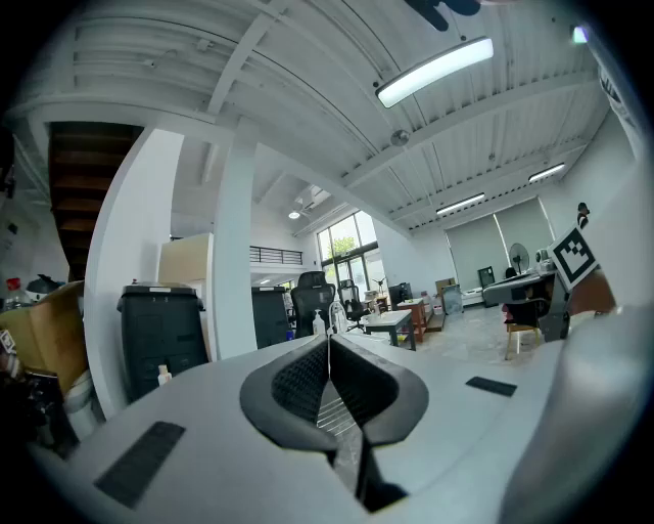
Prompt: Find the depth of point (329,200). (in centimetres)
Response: 709.0

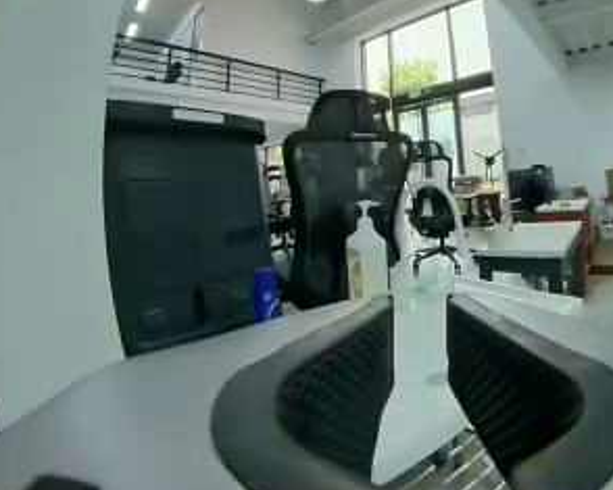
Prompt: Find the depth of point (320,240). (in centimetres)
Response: 123.4

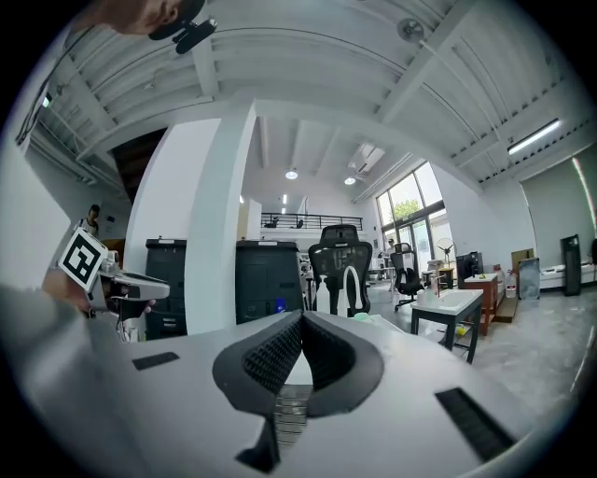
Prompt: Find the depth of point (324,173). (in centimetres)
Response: 703.1

